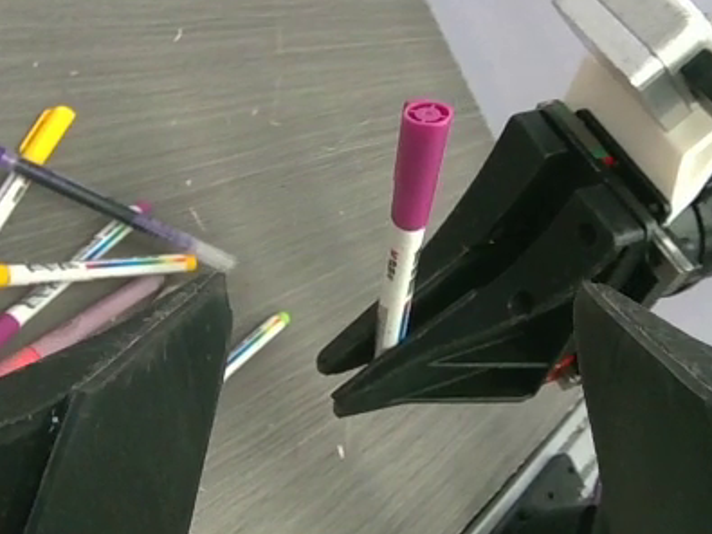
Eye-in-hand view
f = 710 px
How far from the camera would you say pixel (626,372) is, in cm? Roughly is fine. Leave out the unit.
11
Along the viewing direction, how far away is pixel (357,217), in cm? Roughly is fine. Leave out the unit.
54
So how far away from us is pixel (267,71) in this picture, in cm? Roughly is fine. Leave out the unit.
53
How far back from the lens is pixel (377,74), in cm? Roughly is fine. Leave out the unit.
62
What's the depth of pixel (482,423) in this frame, in cm? Roughly is fine. Leave out the unit.
56
